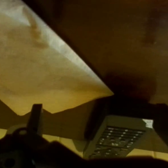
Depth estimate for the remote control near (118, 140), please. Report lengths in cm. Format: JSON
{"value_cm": 24.7}
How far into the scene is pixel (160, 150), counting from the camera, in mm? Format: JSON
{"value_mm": 349}
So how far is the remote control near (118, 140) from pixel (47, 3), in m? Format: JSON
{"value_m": 0.176}
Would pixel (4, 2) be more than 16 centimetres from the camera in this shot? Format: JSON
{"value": false}
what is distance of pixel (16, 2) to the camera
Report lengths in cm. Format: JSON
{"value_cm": 12.3}
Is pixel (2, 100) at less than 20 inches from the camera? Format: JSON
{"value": true}
